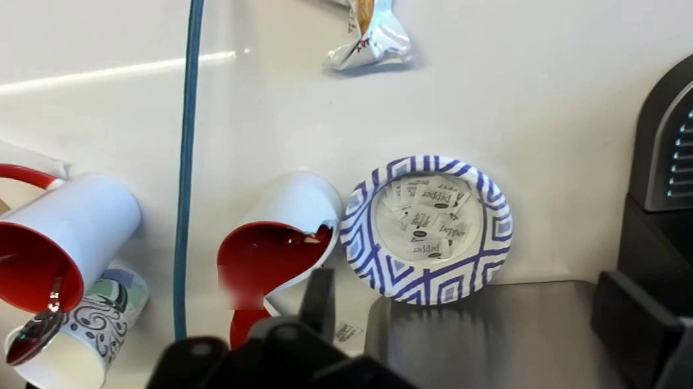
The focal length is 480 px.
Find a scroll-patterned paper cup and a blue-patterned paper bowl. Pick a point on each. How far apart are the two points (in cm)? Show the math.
Scroll-patterned paper cup: at (66, 370), depth ≈ 46.2 cm
Blue-patterned paper bowl: at (414, 282), depth ≈ 47.1 cm
Gap in the image plane ≈ 34.3 cm
Depth gap = 47.1 - 46.2 = 0.9 cm
Distance = sqrt(gap in the image plane^2 + depth gap^2) = sqrt(34.3^2 + 0.9^2) = 34.3 cm
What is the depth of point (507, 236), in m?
0.419
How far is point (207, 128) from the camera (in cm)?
42.8
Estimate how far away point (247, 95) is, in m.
0.410
